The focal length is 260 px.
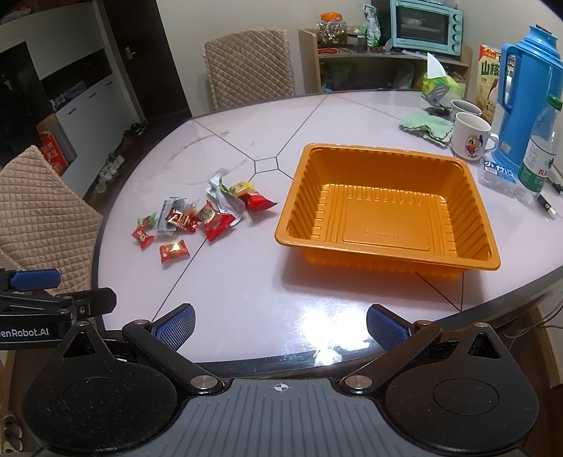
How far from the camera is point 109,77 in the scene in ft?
6.78

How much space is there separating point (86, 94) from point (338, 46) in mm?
2385

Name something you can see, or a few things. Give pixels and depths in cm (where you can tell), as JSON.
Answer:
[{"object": "green cloth", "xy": [424, 127], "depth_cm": 49.1}, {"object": "bottle", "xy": [540, 150]}, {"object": "blue flask", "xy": [528, 91]}, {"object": "orange tray", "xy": [382, 152], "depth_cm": 37.9}, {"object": "mug", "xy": [472, 135], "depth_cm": 39.4}]

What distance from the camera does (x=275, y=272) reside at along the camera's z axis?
35.1 cm

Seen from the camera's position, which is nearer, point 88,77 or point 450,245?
point 450,245

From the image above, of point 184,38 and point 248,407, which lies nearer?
point 248,407

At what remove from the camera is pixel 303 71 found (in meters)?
1.31

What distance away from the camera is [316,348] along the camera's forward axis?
27.9 cm

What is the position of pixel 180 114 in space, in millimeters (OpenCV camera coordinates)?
(-1211, -1543, 2725)

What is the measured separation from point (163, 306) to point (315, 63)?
1.16 meters

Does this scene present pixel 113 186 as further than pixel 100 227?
Yes

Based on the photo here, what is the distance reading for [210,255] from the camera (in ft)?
1.26

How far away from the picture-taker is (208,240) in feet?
1.32

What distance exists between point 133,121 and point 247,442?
3.57 metres

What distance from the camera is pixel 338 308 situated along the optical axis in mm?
305

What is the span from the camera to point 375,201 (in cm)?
40.0

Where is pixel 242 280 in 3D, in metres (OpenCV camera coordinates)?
(-0.052, 0.050, 0.350)

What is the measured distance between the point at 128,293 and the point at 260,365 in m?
0.24
